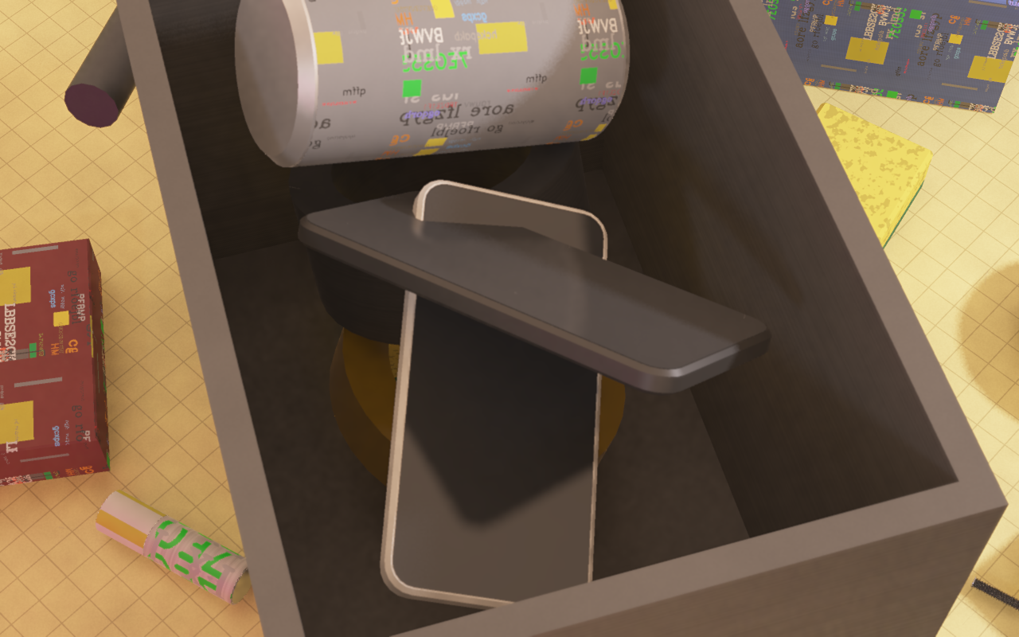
Input: When you look at this picture and think about how far things are from the camera, which would you say is nearer, the battery at (174, 546) or the point at (396, 112)?
Output: The point at (396, 112)
Input: Please estimate how far the point at (853, 170) lies from the point at (740, 272). No need to be exact.
Output: 7 inches
Input: Guess how far the can at (426, 75) is from the lens. No need to be exact.
Output: 22 inches
Input: Is the phone at (544, 294) more remote from the camera than the point at (740, 272)? Return a boolean.
Output: False
Input: Report the point-to-point distance between the battery at (174, 546) and the phone at (544, 294). No need to be exact.
Output: 9 inches
Input: Hey, which is nearer the camera, the point at (881, 550) or the point at (525, 408)?
Output: The point at (881, 550)
Input: For the point at (853, 170) and the point at (230, 443), whose distance to the camera is larger?
Output: The point at (853, 170)
